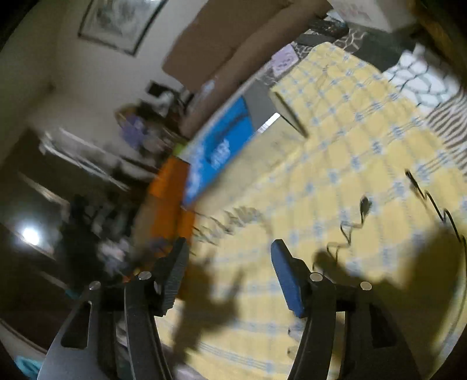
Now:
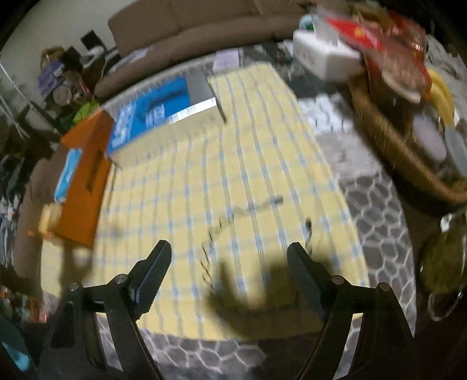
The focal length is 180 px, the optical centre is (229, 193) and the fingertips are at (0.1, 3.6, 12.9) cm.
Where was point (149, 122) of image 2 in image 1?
[215, 163]
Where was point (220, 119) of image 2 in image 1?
[297, 134]
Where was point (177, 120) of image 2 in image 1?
[246, 152]
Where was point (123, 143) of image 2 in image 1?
[199, 190]
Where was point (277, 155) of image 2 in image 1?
[385, 169]
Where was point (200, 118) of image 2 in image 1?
[273, 141]
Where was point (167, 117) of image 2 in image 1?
[233, 152]
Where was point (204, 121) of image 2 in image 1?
[279, 142]
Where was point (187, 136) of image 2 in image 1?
[268, 168]
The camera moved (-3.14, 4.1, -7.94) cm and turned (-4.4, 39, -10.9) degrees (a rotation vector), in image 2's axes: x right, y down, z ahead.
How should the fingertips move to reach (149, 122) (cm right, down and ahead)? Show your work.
Match in image 1: (215, 163)
Lens distortion: too large to triangulate
Estimated depth ≈ 27.5 cm
Right of the camera ≈ -14.1 cm
Down from the camera ≈ -12.4 cm
From the fingertips = (right, down, depth) − fingertips = (-14.1, -12.4, 27.5) − (0.1, 3.6, 12.9) = (-14.2, -16.0, 14.6) cm
Between the fingers? no
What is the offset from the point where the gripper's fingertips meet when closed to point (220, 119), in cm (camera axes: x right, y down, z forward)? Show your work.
Match in image 1: (297, 134)
Lens distortion: too large to triangulate
Estimated depth ≈ 28.8 cm
Right of the camera ≈ -1.5 cm
Down from the camera ≈ -12.6 cm
From the fingertips = (right, down, depth) − fingertips = (-1.5, -12.6, 28.8) − (0.1, 3.6, 12.9) = (-1.6, -16.2, 15.9) cm
Between the fingers? no
